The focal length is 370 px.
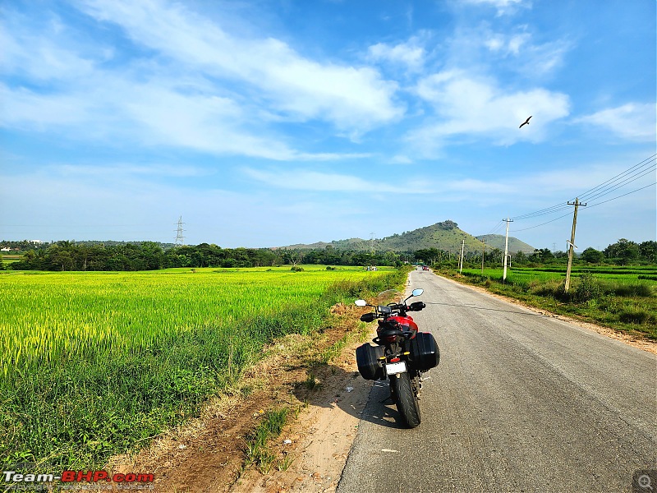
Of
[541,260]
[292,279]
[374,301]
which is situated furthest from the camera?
[541,260]

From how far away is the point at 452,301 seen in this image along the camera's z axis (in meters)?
17.9

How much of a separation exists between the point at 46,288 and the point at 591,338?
25.1 metres

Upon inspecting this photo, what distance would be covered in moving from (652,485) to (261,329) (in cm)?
768

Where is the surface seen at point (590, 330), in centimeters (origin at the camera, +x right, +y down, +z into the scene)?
(746, 239, 1048)

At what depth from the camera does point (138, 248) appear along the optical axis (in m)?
69.6

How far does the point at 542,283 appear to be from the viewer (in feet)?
72.9

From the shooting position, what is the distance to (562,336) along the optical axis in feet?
30.6

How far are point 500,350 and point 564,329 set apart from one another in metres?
4.28

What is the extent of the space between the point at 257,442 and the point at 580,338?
28.7 feet

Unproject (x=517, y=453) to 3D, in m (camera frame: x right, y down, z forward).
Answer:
(1.80, 1.97, 3.51)

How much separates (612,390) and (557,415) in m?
1.49

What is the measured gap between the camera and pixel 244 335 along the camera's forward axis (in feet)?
27.4

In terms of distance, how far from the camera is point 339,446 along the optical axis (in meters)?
3.79

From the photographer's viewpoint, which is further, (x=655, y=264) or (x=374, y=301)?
(x=655, y=264)

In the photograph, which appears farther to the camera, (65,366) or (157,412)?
(65,366)

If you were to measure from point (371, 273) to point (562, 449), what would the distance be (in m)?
51.9

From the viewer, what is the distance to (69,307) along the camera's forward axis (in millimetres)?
12727

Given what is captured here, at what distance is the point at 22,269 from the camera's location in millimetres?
50812

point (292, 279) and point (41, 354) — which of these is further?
point (292, 279)

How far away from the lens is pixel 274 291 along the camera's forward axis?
66.4 feet

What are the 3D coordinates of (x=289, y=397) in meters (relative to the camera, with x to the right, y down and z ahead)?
(-0.56, 2.15, 5.27)

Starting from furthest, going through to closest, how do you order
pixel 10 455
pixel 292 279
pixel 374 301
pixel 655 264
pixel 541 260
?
pixel 541 260, pixel 655 264, pixel 292 279, pixel 374 301, pixel 10 455
